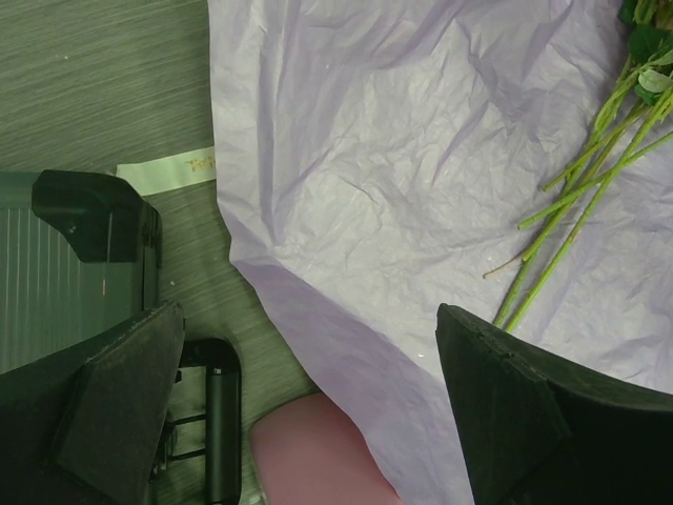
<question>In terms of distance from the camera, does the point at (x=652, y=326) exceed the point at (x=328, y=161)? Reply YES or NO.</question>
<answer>YES.</answer>
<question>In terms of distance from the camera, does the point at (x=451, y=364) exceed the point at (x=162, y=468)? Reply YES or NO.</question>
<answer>NO.</answer>
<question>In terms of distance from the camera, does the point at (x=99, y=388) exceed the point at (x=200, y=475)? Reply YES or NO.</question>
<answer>NO.</answer>
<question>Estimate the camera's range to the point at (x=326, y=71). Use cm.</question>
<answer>30.4 cm.</answer>
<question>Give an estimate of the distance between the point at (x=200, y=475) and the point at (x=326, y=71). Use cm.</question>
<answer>29.8 cm.</answer>
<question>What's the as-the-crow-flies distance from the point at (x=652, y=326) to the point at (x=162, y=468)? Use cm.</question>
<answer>42.6 cm.</answer>
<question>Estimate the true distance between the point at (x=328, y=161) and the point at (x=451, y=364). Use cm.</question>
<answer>23.2 cm.</answer>
